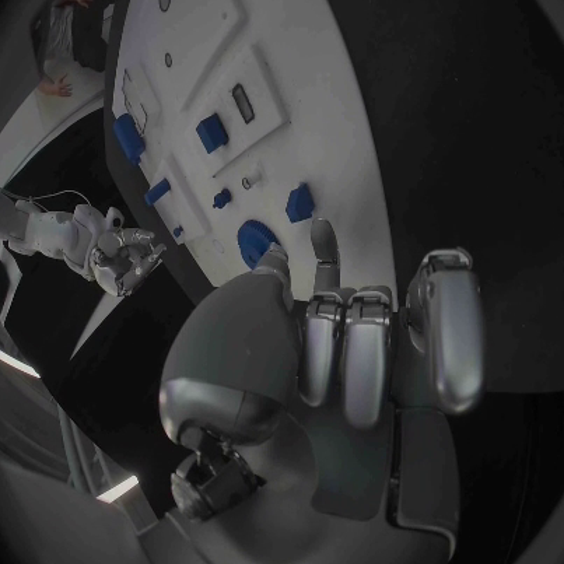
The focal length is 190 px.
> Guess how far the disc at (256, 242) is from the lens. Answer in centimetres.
19.7cm.
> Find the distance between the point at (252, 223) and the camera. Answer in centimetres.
Depth: 19.5cm.
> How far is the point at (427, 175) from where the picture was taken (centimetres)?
Close to 9.4cm.
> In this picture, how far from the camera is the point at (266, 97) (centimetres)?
Around 10.4cm.
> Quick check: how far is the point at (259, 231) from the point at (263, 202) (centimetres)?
Close to 2.5cm.
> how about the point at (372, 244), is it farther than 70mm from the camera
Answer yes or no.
Yes.
